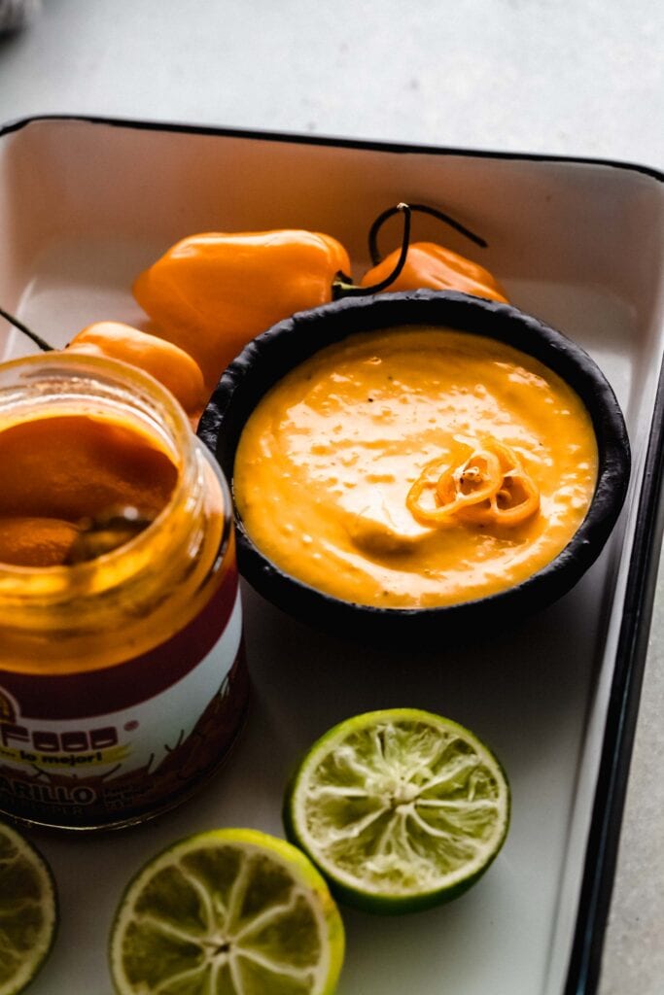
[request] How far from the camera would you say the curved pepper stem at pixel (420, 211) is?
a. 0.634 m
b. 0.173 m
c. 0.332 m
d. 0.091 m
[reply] a
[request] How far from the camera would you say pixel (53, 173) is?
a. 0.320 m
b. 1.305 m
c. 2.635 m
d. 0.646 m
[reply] d
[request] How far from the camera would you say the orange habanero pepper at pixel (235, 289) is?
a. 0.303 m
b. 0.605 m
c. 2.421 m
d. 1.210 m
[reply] b
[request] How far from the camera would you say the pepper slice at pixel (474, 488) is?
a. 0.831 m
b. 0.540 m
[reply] b
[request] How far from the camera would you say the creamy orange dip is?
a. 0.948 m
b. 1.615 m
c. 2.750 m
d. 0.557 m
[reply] d
